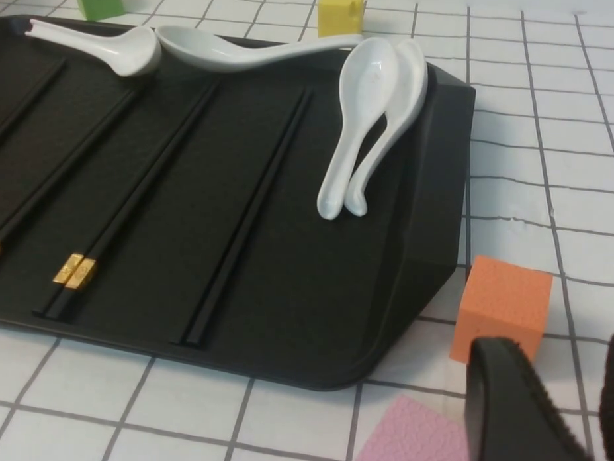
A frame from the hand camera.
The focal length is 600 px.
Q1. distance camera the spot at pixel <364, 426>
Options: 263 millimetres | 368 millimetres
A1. 263 millimetres

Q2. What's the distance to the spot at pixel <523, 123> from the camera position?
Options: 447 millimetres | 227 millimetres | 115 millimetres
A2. 447 millimetres

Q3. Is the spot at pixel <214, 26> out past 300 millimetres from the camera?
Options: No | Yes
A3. Yes

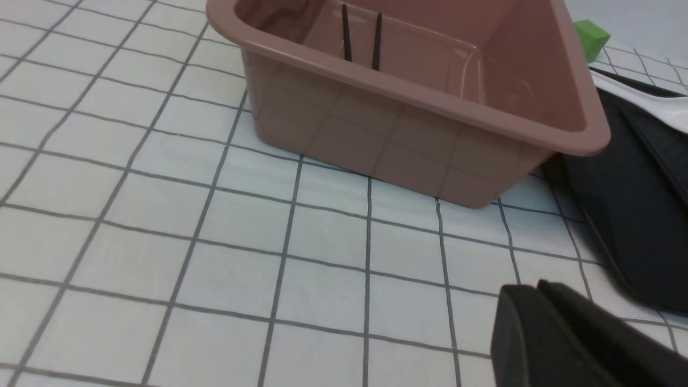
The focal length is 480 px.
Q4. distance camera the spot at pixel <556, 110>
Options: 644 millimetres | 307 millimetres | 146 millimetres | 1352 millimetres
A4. 307 millimetres

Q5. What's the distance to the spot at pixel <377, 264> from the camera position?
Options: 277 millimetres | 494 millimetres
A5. 277 millimetres

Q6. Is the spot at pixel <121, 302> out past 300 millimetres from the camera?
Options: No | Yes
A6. No

